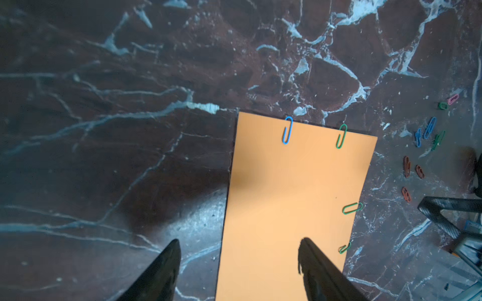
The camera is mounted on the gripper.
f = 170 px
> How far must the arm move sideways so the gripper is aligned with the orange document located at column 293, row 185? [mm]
Seen from the wrist camera, the orange document located at column 293, row 185 is offset from the fingertips by 46 millimetres to the right.
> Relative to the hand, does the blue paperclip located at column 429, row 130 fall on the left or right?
Relative to the gripper, the blue paperclip located at column 429, row 130 is on the right.
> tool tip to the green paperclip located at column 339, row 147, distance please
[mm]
Distance from the claw tips to the green paperclip located at column 339, row 147 is estimated at 124 millimetres.
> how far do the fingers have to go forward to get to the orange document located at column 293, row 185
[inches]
For the fingertips to be even with the orange document located at column 293, row 185, the arm must advance 2.2 inches.
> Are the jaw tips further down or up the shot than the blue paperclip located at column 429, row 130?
In the shot, the jaw tips appear further down.
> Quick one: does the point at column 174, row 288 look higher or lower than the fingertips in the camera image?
The point at column 174, row 288 is lower in the camera image.
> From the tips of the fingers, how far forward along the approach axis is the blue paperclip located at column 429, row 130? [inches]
In the gripper's forward direction, the gap from the tips to the blue paperclip located at column 429, row 130 measures 5.5 inches.
